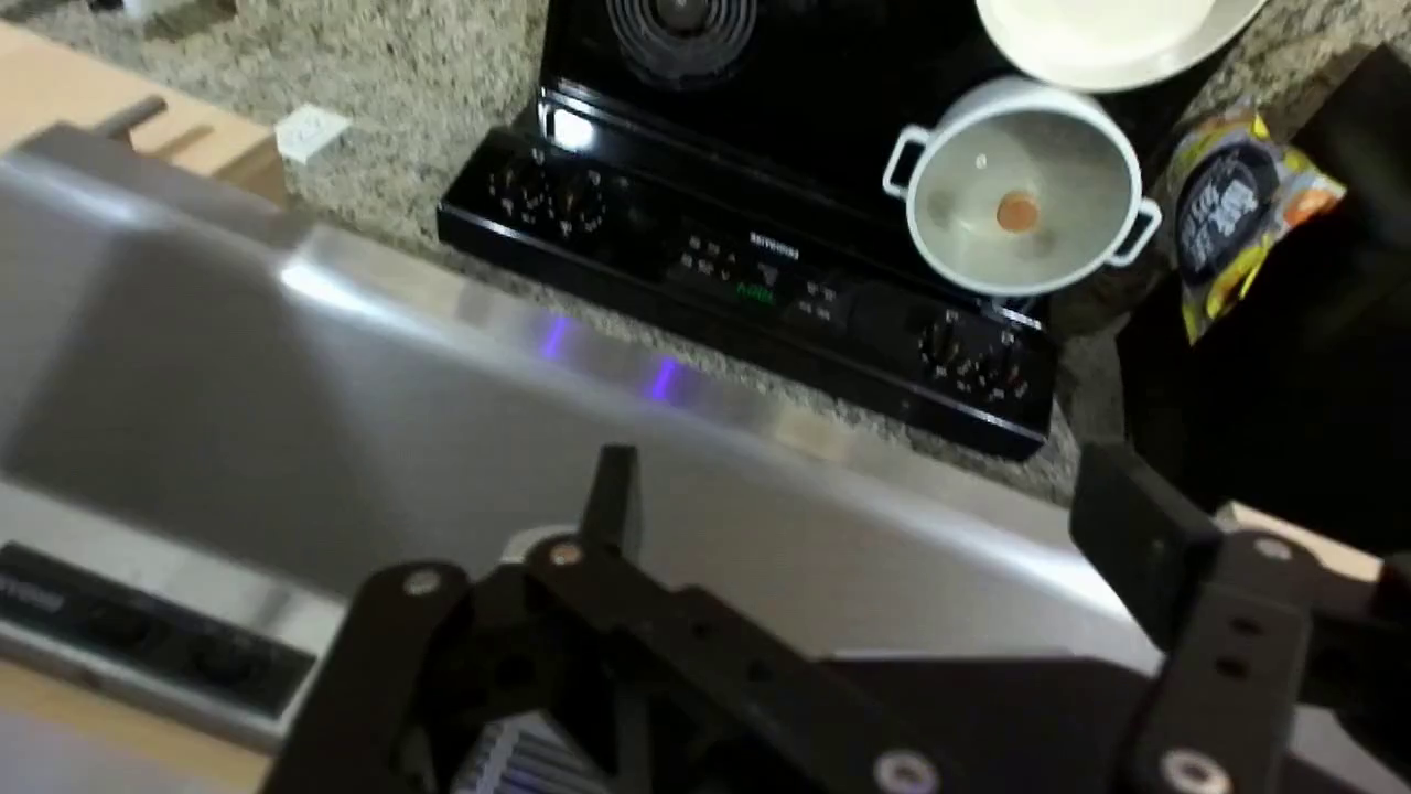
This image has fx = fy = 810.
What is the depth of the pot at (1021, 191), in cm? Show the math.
Actual size ≈ 25.4 cm
Edges: (966, 93), (1071, 282)
Size in the image = sqrt((1071 - 966)^2 + (282 - 93)^2) = 216 px
Distance from the camera = focal length * actual size / size in the image = 810 * 25.4 / 216 = 95.2 cm
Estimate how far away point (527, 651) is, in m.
0.12
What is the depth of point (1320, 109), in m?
0.98
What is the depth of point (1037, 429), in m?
1.00
